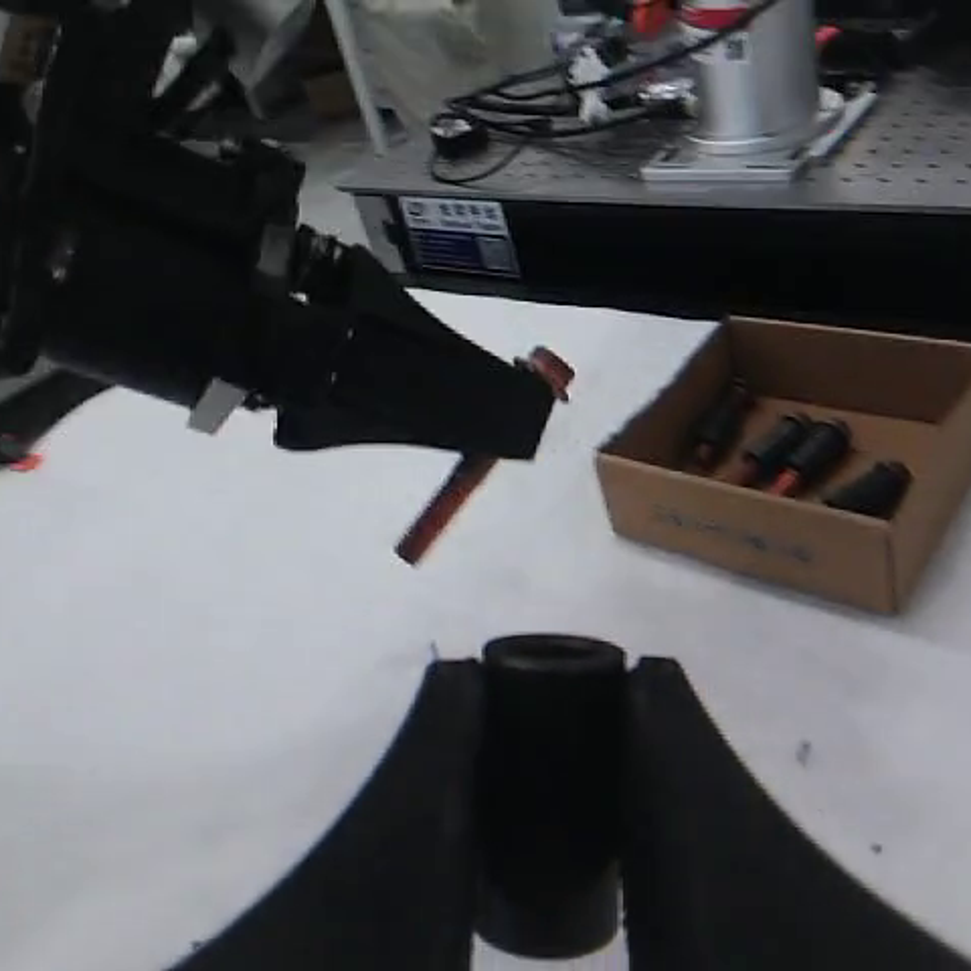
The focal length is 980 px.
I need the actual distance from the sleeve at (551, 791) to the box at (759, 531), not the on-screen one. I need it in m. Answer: Estimated: 0.360 metres.
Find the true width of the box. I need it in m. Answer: Close to 0.163 metres.
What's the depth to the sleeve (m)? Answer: The sleeve sits about 0.102 metres away.
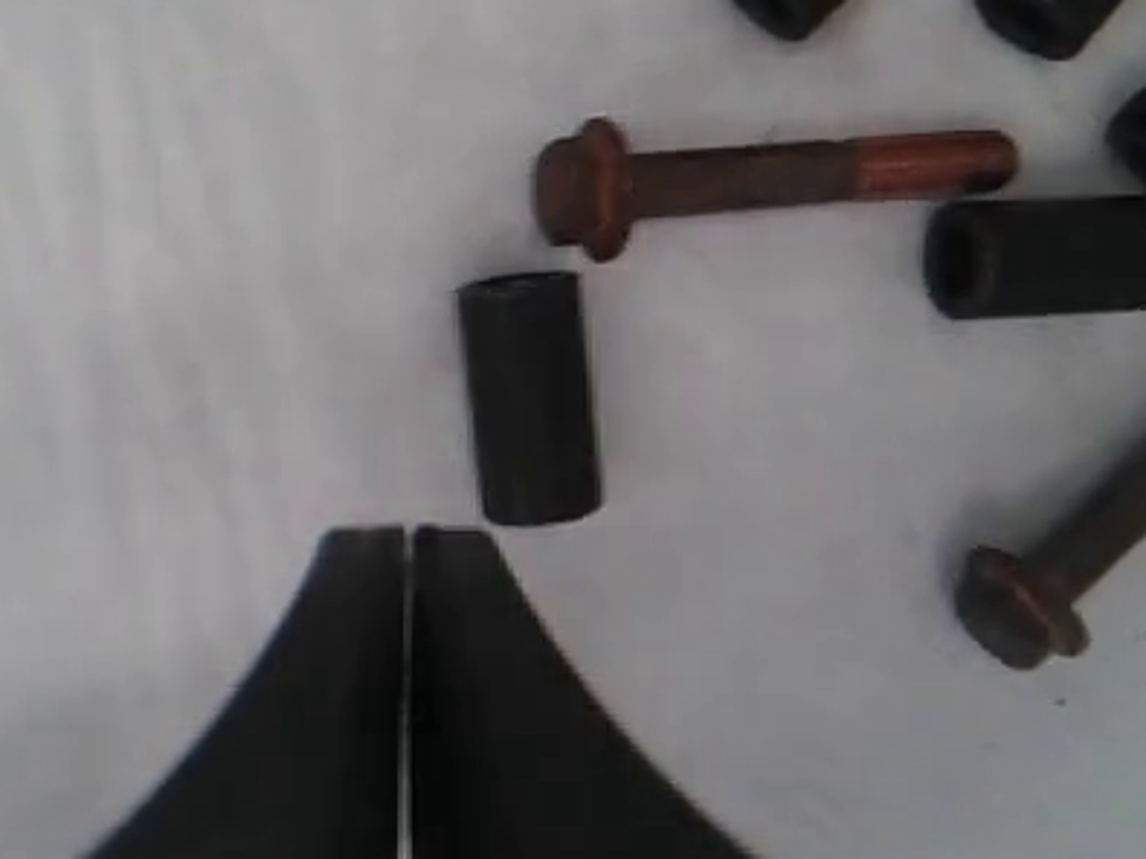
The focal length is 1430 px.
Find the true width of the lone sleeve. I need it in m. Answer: Close to 0.017 metres.
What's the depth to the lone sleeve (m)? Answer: The lone sleeve sits about 0.183 metres away.
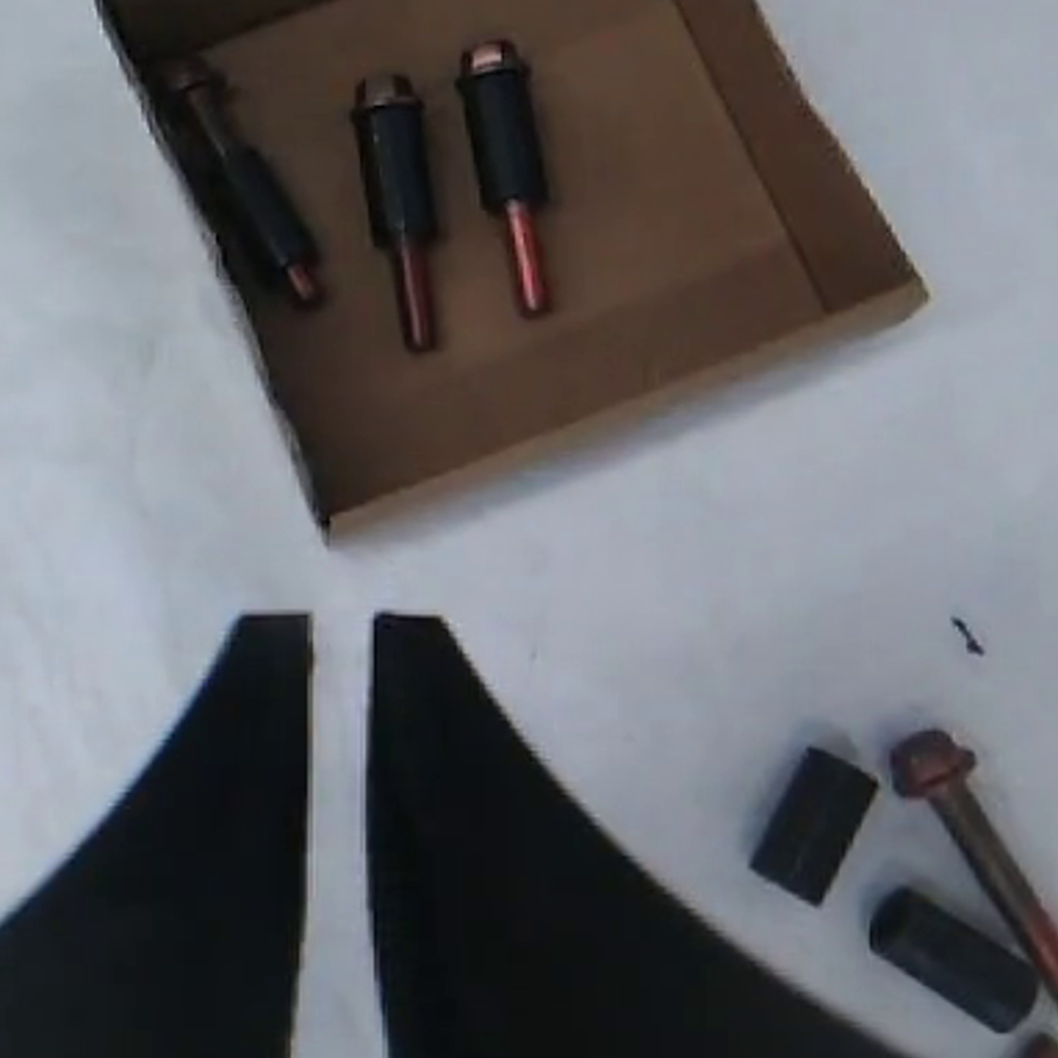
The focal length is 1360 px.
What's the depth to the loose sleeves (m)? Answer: The loose sleeves sit about 0.313 metres away.
